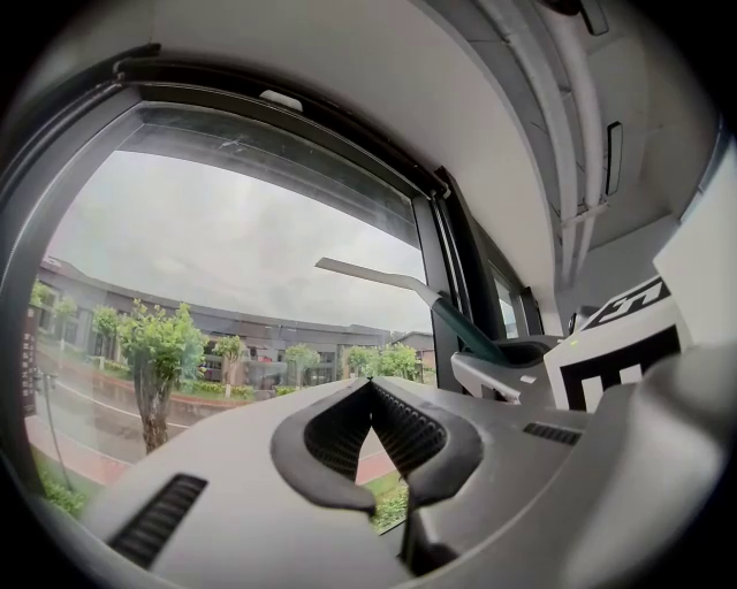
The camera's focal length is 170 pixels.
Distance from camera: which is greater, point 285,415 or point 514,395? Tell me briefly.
Point 514,395 sits farther back.

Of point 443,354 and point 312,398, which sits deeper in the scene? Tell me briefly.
Looks like point 443,354.

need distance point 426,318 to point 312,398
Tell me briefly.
The distance is about 321mm.

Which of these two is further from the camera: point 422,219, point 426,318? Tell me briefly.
I'd go with point 422,219.

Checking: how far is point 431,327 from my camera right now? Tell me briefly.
Roughly 354mm.

